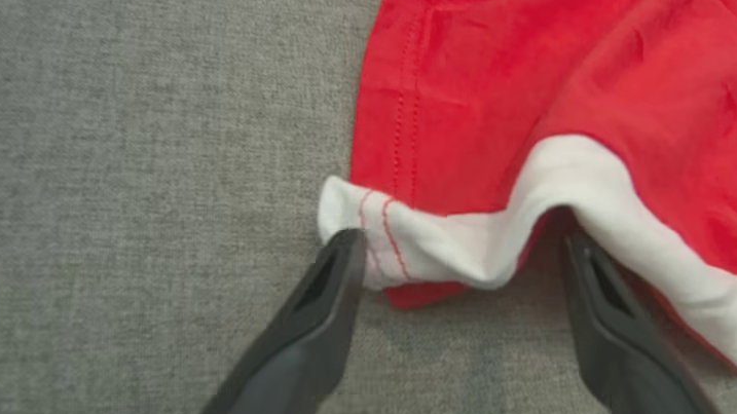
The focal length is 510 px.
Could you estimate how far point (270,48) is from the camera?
14.0 centimetres
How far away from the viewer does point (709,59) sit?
16.3 centimetres
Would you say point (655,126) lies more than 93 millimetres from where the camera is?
Yes
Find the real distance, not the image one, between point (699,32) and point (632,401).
16.5 centimetres
